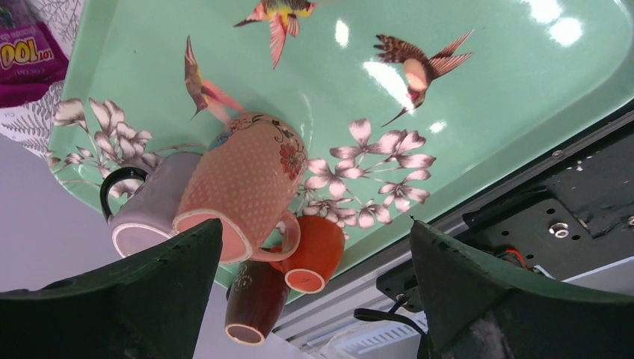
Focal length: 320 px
Operator: Taking the dark brown mug as zero, is the gripper's sideways error toward the camera's left or right?
Robot: right
Operator: If someone wants to set a spoon beside the dark brown mug on the same side as the gripper, which side, right or left, in the camera's view should they use?
Robot: right
